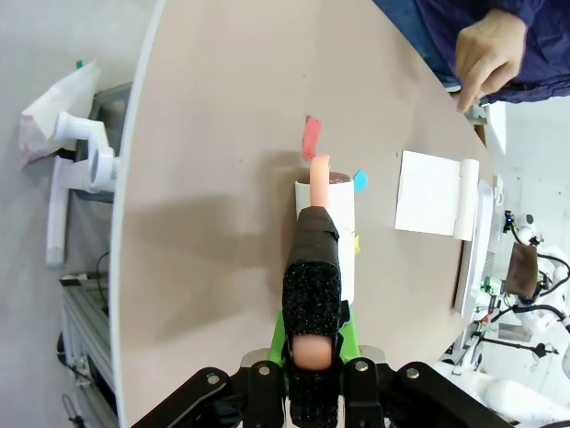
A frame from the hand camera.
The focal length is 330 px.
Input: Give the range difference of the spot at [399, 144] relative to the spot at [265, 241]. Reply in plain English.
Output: The spot at [399, 144] is farther by 15.6 centimetres.
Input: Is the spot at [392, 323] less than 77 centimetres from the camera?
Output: yes
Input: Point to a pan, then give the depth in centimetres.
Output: This image doesn't seem to have a pan in it.
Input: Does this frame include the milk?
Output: no
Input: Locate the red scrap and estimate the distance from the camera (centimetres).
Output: [310, 138], 27.4 centimetres
